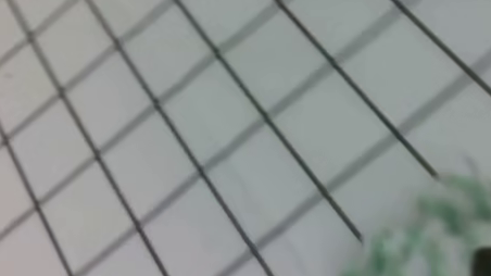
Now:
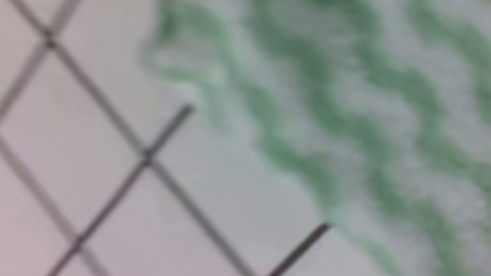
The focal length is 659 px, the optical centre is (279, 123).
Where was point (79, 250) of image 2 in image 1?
out of view
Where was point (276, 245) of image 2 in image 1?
out of view
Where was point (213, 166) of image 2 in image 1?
out of view
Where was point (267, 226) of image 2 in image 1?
out of view
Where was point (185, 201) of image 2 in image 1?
out of view
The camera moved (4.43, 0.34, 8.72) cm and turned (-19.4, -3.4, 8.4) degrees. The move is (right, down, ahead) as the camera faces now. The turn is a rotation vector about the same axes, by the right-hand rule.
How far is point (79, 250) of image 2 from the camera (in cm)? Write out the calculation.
Match in image 1: out of view, so can't triangulate
Depth ≈ 21.0 cm
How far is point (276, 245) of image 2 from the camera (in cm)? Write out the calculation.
Match in image 1: out of view, so can't triangulate
Depth ≈ 18.0 cm
